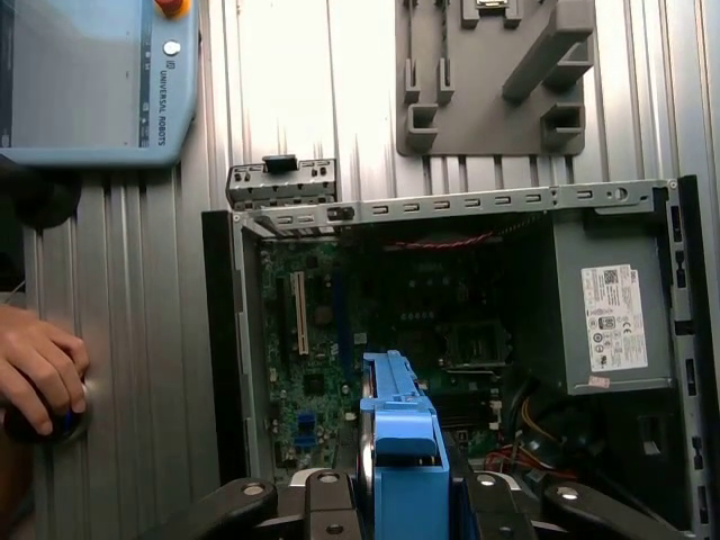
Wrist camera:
Operator: For this image, determine the depth of the teach pendant @ column 91, row 79. Measure in millimeters. Roughly is fine.
Robot: 469
Operator: Find the distance between the surface at column 488, row 182 and the teach pendant @ column 91, row 79. Measure in millimeters. Roughly is fine.
Robot: 442
Operator: The surface at column 429, row 110 is how far from the camera (millimeters)? Roughly is fine.
Robot: 455
Operator: Checking: how far is the surface at column 512, row 73 from my camera right now (millimeters)? Roughly is fine.
Robot: 455
